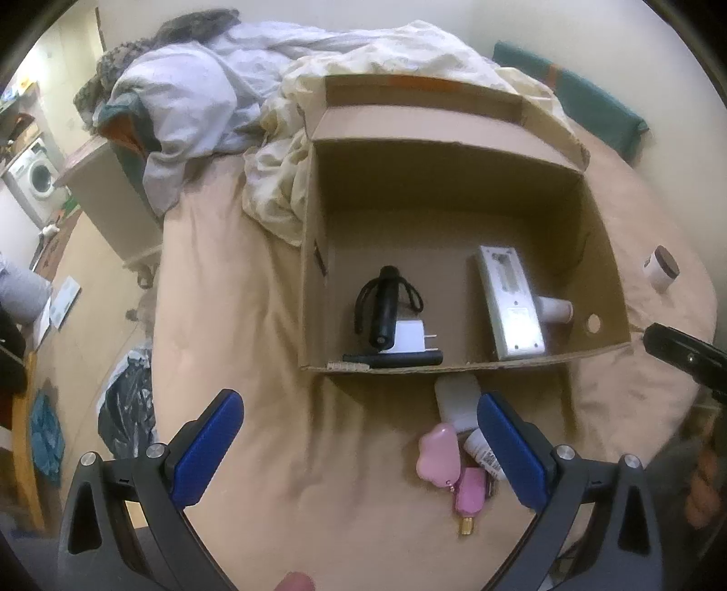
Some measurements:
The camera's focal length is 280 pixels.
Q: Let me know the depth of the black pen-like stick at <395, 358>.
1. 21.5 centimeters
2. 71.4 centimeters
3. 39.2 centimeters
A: 1
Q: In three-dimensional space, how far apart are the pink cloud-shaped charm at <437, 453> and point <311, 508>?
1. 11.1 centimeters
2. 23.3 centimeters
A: 1
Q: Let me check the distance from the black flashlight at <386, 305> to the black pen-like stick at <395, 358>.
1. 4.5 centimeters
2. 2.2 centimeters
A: 1
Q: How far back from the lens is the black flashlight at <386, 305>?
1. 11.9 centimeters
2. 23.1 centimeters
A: 2
